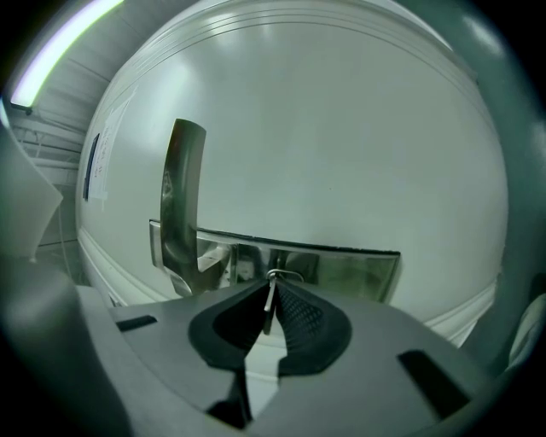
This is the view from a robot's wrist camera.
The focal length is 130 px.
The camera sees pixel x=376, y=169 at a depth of 10.8 cm.
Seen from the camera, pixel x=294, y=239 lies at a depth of 12.2 cm.
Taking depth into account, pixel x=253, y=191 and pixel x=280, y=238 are 5.3 cm apart.
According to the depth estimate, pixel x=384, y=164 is 10.6 cm from the camera.
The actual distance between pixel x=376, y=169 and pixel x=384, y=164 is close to 1.3 cm.
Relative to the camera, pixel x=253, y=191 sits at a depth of 12.6 cm.
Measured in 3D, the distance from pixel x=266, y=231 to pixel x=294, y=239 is 2.8 cm.
